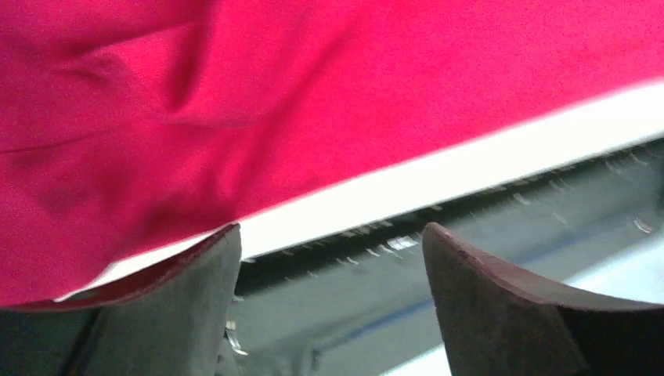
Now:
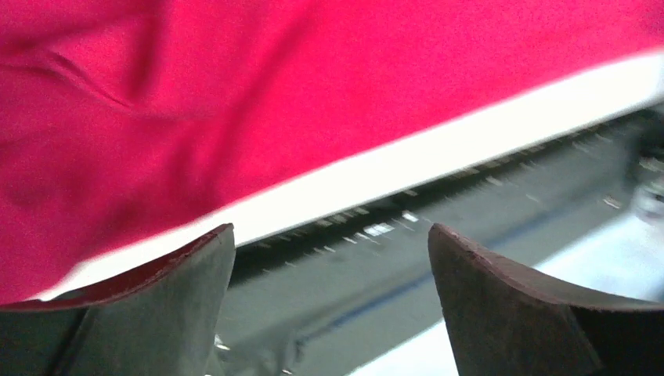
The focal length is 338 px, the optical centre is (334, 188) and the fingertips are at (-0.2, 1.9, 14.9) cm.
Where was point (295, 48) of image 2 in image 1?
[334, 60]
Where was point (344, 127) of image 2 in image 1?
[375, 140]
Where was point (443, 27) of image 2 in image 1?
[485, 42]
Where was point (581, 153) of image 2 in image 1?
[614, 175]
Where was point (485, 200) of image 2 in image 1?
[511, 219]
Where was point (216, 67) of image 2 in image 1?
[256, 77]
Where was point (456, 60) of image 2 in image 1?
[494, 76]
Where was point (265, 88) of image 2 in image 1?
[300, 100]
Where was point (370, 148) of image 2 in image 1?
[400, 162]
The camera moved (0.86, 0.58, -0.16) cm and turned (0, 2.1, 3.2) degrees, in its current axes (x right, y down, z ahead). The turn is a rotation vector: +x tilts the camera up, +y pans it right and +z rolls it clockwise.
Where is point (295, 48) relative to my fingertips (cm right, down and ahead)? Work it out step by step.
Same point in image 1: (334, 60)
Lens distortion: small
With the camera's turn undone = (334, 60) rotated by (0, -2.1, -3.2) degrees = (314, 60)
Disparity in x = 314 − 295 = 19 px
Pixels from centre = 314 − 334 = -20 px
Depth = (focal length × move right − pixels from centre × move ahead) / disparity = (338 × 0.86 − (-20) × (-0.16)) / 19 = (290.68 − 3.2) / 19 = 287.48 / 19 = 15.1 cm
Right of the camera = (x − centre x) × depth / focal length = (295 − 334) × 15.1 / 338 = -1.7 cm
Down from the camera = (y − centre y) × depth / focal length = (48 − 188) × 15.1 / 338 = -6.3 cm
From the fingertips = (right, down, depth) − fingertips = (-1.7, -6.3, 15.1) − (-0.2, 1.9, 14.9) = (-1.5, -8.2, 0.2) cm
Between the fingers? no
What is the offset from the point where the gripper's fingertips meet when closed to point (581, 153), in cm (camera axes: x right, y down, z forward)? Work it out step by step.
Same point in image 1: (614, 175)
Lens distortion: small
With the camera's turn undone = (614, 175) rotated by (0, -2.1, -3.2) degrees = (593, 161)
Disparity in x = 593 − 581 = 12 px
Pixels from centre = 593 − 334 = 259 px
Depth = (focal length × move right − pixels from centre × move ahead) / disparity = (338 × 0.86 − 259 × (-0.16)) / 12 = (290.68 − (-41.44)) / 12 = 332.12 / 12 = 27.7 cm
Right of the camera ≈ 20.5 cm
Down from the camera ≈ -2.9 cm
From the fingertips = (right, down, depth) − fingertips = (20.5, -2.9, 27.7) − (-0.2, 1.9, 14.9) = (20.7, -4.8, 12.8) cm
Between the fingers? no
